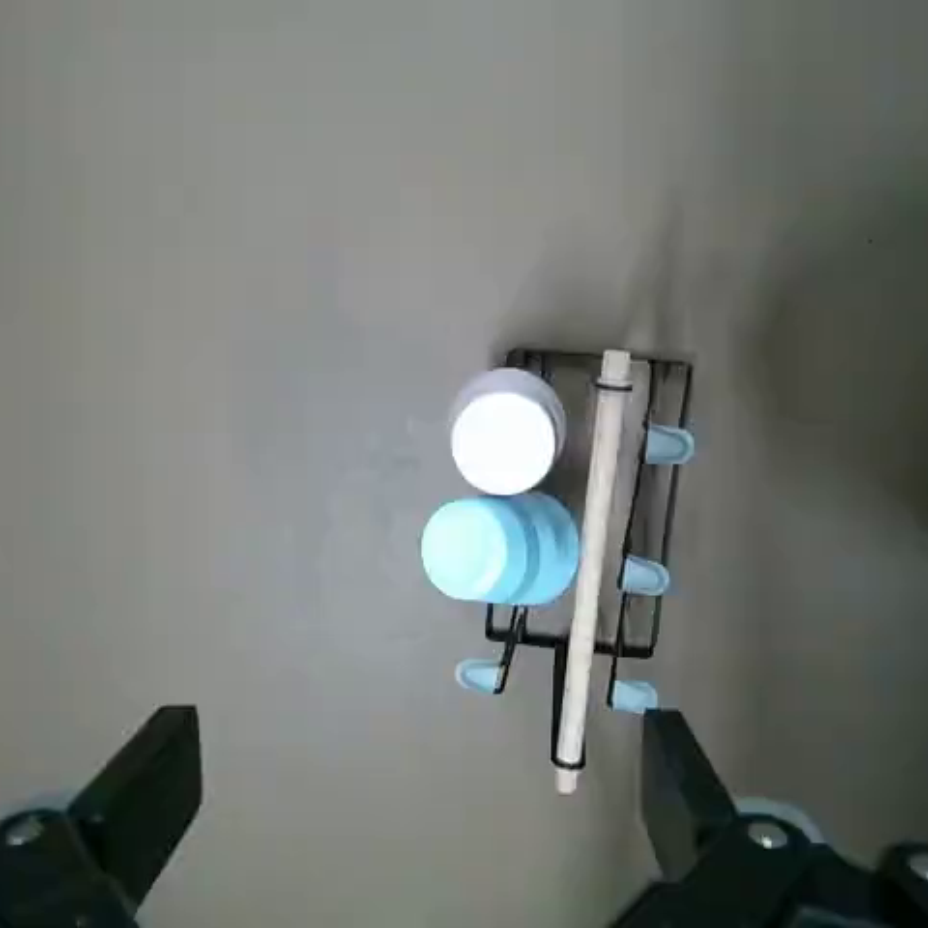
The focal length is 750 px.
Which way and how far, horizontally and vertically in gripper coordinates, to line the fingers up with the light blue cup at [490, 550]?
0.7 inches to the right, 0.9 inches down

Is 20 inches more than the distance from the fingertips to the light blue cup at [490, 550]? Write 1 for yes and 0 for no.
1

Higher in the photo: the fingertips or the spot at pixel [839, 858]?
the fingertips

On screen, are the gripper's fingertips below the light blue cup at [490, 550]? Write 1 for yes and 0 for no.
1

